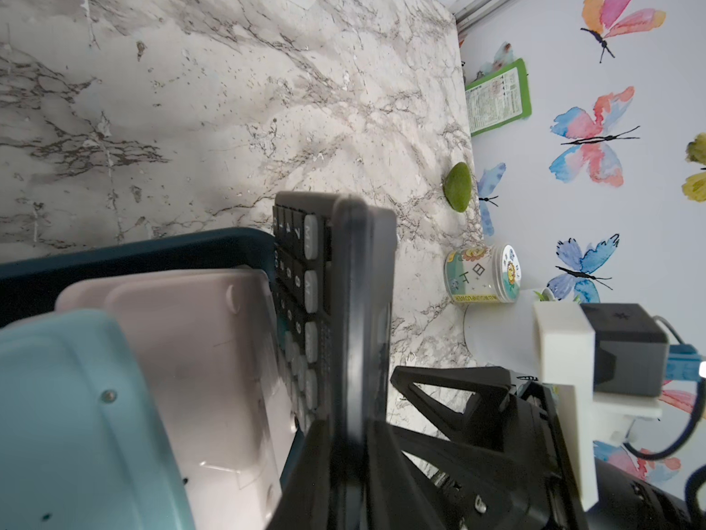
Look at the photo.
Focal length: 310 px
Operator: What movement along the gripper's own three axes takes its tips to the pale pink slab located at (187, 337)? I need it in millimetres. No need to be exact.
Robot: Left 62 millimeters; up 8 millimeters; forward 33 millimeters.
